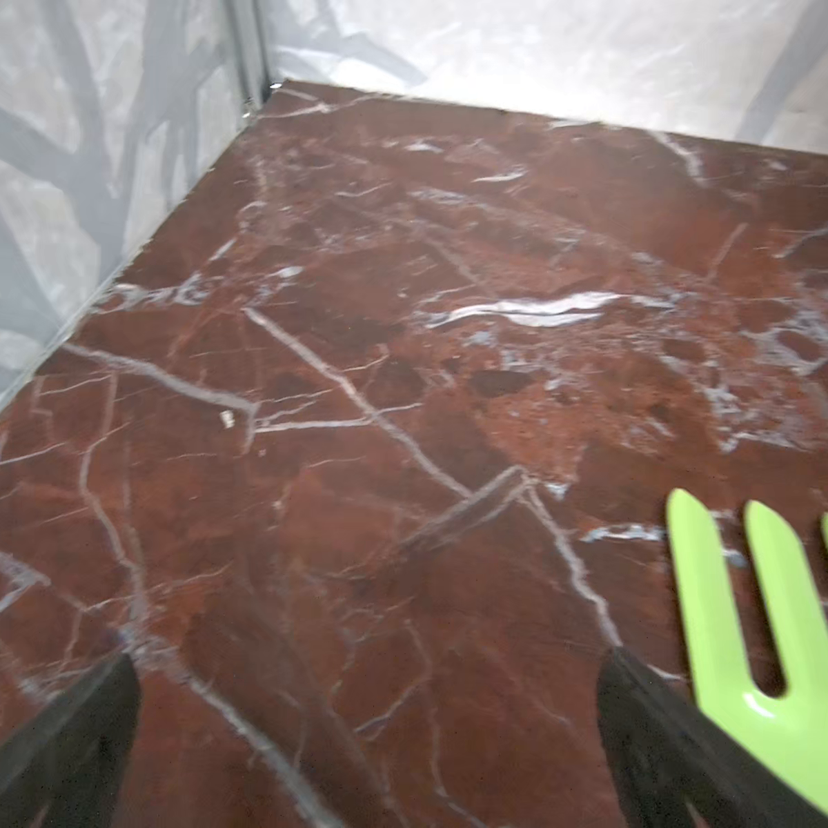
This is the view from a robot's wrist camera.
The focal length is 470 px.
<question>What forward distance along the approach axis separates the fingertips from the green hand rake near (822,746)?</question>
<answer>1.4 centimetres</answer>
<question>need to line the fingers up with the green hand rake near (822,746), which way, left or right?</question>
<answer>right</answer>
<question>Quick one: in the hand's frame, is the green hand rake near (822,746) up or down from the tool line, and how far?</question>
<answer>down by 5.0 centimetres</answer>
